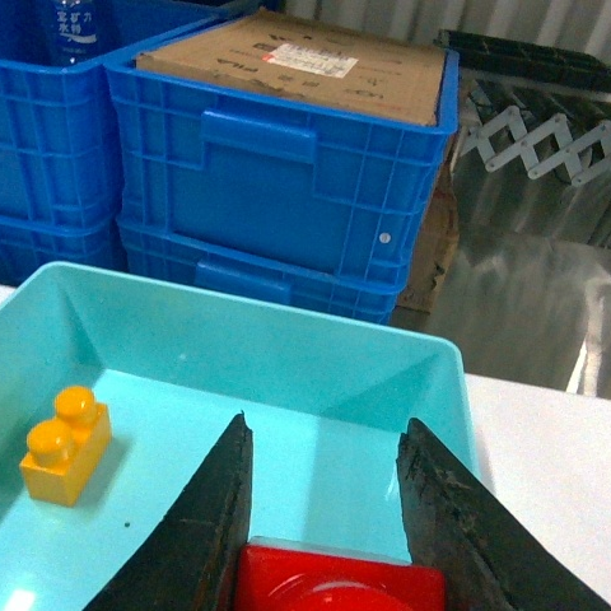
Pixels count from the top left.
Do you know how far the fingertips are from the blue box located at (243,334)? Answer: Approximately 29 cm.
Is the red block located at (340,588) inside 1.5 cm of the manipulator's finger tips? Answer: no
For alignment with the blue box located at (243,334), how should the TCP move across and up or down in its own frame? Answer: Left by 4 cm; down by 14 cm.
